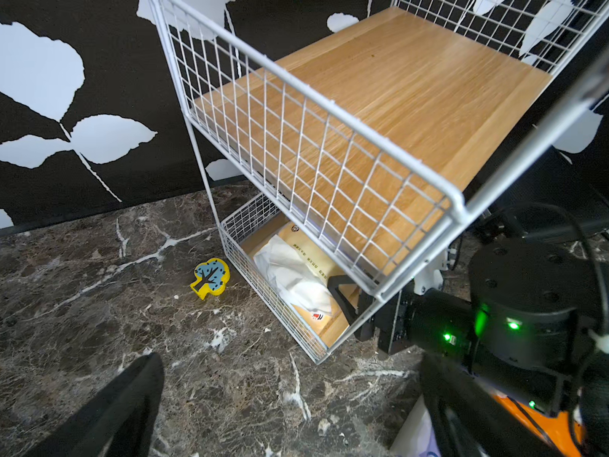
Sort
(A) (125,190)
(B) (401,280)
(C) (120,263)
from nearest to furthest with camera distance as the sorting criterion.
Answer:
(B) (401,280) < (C) (120,263) < (A) (125,190)

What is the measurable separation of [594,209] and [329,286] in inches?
19.02

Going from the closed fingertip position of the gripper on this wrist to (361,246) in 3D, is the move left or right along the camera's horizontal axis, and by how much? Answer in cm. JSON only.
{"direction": "right", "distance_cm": 3.5}

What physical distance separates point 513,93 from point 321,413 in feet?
1.22

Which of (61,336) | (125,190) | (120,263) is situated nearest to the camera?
(61,336)

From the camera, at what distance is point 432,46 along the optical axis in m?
0.27

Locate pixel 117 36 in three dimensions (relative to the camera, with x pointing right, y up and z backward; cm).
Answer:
(-21.0, 20.1, -27.3)

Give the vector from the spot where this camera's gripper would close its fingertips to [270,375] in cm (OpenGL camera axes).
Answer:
(-4.0, -12.5, -22.9)

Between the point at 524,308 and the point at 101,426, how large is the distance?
19.5 cm

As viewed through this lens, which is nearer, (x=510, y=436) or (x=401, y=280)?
(x=510, y=436)

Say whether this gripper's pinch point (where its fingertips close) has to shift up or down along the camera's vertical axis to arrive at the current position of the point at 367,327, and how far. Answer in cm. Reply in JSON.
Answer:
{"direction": "down", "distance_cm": 4.6}

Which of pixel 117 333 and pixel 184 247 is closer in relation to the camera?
pixel 117 333

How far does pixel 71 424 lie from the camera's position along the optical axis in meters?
0.06

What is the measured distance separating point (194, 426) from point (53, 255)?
30.9 cm

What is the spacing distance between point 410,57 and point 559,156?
461mm

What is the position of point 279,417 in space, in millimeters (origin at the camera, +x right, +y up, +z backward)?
(-30, -208, -305)

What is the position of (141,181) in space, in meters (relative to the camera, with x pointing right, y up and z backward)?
(-0.282, 0.076, -0.431)

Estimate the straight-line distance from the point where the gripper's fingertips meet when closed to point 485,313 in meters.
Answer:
0.13

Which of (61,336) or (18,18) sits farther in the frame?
(61,336)

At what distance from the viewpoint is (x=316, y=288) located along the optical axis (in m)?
0.31

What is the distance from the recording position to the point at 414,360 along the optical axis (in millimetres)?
356

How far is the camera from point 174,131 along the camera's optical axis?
1.271 ft

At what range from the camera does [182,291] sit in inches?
14.30

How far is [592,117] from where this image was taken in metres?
0.55

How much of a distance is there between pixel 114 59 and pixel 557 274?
44.7 centimetres

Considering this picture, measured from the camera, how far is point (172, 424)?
0.29 m

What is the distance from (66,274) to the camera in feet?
1.16
